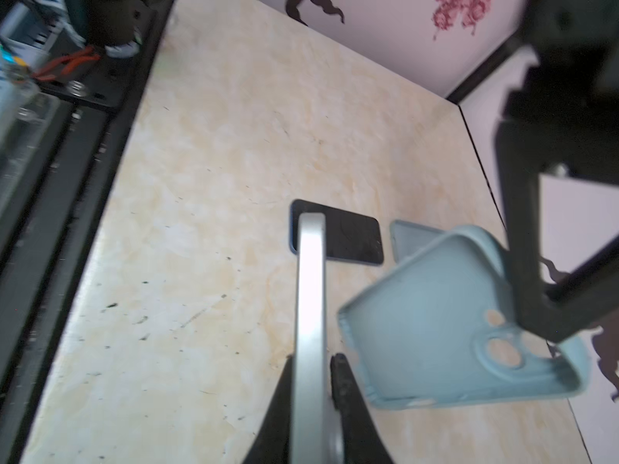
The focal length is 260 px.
Along the optical axis, pixel (218,194) is offset behind the silver-edged phone at (311,289) by 24.5cm.
Out of pixel (146,419) and pixel (224,68), closest to the camera is pixel (146,419).
The camera's distance to pixel (142,401) comes out to 21.8cm.
Relative to the camera, pixel (149,291) sits at a depth of 24.6cm.
The camera sees pixel (93,400) at a depth of 20.7cm.
